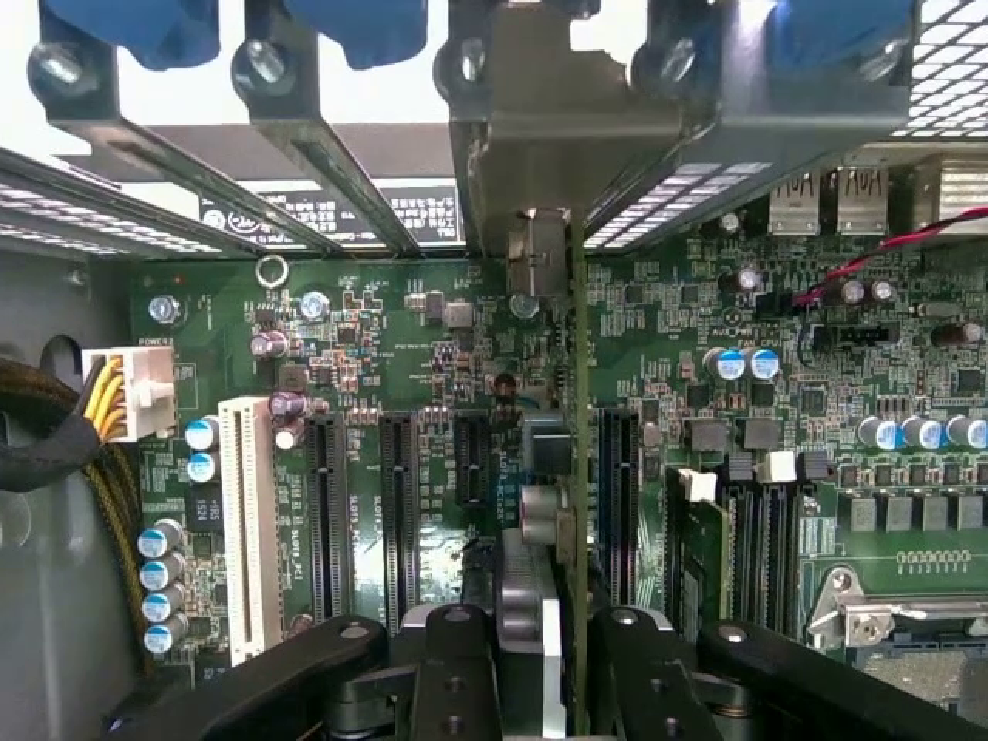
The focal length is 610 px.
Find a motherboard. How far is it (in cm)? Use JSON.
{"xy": [788, 470], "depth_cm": 15.7}
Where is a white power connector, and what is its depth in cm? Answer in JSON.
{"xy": [148, 366], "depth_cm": 15.6}
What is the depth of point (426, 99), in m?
0.064
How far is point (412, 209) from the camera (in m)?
0.113
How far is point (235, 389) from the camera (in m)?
0.170
